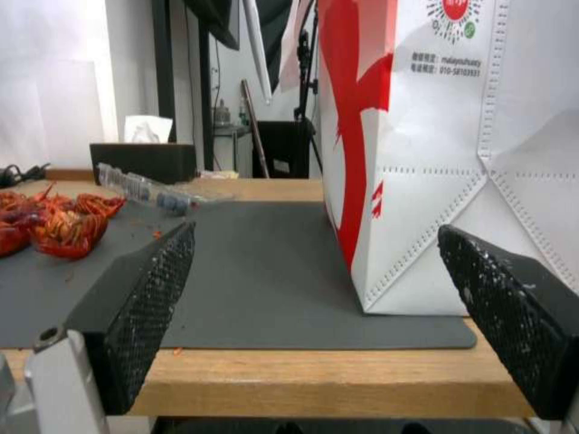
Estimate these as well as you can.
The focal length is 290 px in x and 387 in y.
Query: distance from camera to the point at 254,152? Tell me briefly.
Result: It's about 279.4 centimetres away.
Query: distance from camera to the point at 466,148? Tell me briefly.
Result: It's about 22.6 centimetres away.
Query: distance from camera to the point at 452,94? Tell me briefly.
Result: It's about 22.0 centimetres away.
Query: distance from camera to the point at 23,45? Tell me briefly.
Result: It's about 77.0 centimetres away.
